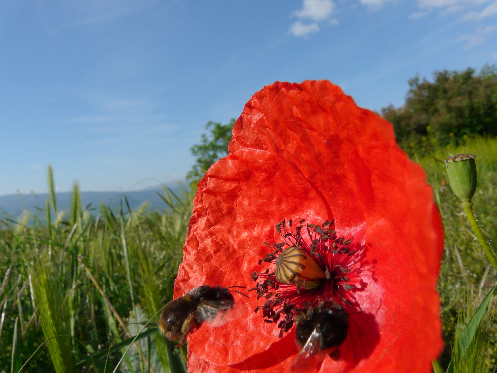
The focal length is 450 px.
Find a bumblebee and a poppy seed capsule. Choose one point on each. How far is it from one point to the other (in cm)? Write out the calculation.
Bumblebee: pixel (195, 311), depth ≈ 8.4 cm
Poppy seed capsule: pixel (297, 268), depth ≈ 7.7 cm
Offset across the image ≈ 2.1 cm
Depth offset = 8.4 - 7.7 = 0.7 cm
Distance = sqrt(offset across the image^2 + depth offset^2) = sqrt(2.1^2 + 0.7^2) = 2.2 cm
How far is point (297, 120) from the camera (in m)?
0.080
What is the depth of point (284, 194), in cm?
9.1
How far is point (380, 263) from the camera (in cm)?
7.4
